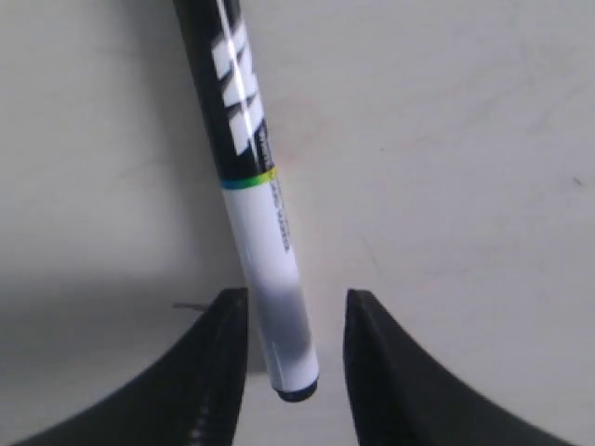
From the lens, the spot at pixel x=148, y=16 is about 11.2 cm away.
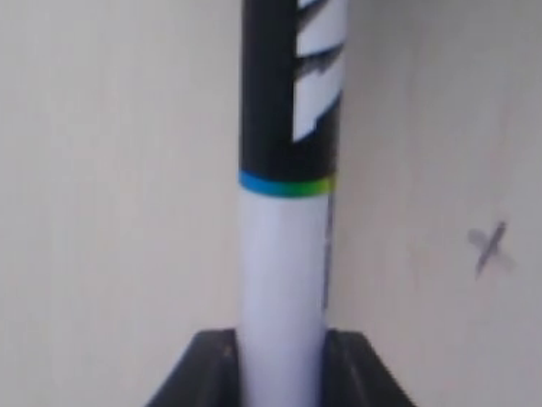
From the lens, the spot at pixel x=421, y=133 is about 11.9 cm away.
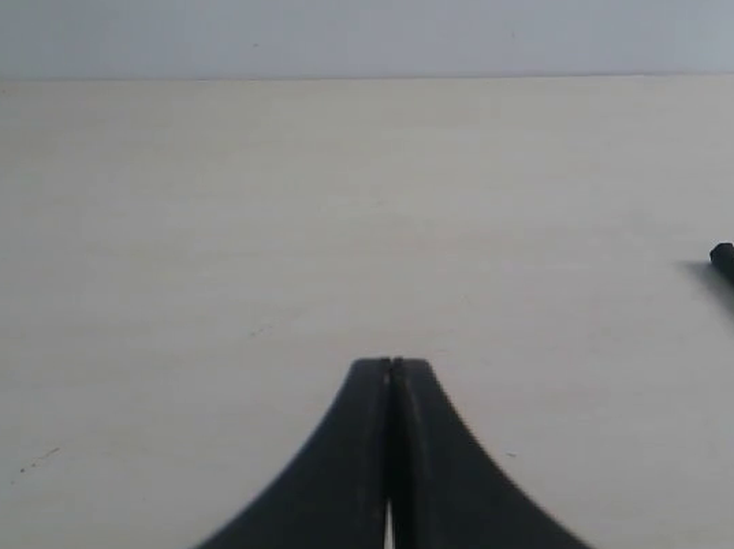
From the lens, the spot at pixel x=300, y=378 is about 35.1 cm away.
